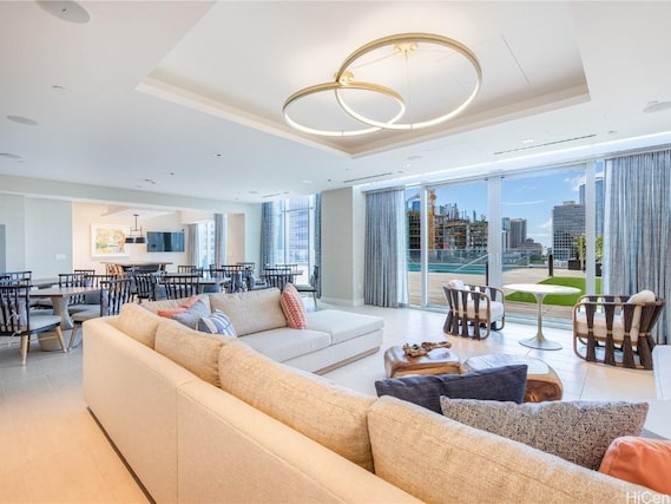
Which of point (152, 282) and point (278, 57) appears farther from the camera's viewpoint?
point (152, 282)

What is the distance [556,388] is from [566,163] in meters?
4.38

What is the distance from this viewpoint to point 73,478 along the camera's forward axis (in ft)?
6.73

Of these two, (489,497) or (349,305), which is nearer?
(489,497)

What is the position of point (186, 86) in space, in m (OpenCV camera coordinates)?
(-1.49, -1.67, 3.47)

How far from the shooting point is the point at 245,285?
748cm

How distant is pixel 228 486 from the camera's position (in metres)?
1.22

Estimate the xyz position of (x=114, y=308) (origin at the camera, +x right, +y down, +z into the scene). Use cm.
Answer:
(-316, 81, 498)

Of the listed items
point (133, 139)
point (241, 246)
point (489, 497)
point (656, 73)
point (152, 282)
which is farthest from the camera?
point (241, 246)

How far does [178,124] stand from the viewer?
3.88m

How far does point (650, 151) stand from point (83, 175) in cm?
917

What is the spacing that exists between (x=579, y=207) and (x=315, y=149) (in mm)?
4337

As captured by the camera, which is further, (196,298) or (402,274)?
(402,274)

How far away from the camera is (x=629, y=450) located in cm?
80

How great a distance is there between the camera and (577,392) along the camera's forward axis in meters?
3.11

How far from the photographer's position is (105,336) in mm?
2406

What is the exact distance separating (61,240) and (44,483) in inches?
304

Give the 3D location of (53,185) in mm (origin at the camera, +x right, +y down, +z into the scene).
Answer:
(-5543, -1302, 6862)

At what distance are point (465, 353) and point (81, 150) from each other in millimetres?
5896

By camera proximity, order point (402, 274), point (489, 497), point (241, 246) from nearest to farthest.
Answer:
1. point (489, 497)
2. point (402, 274)
3. point (241, 246)

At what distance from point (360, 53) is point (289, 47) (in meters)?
0.89

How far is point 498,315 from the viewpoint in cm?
492

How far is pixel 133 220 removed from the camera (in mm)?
12217
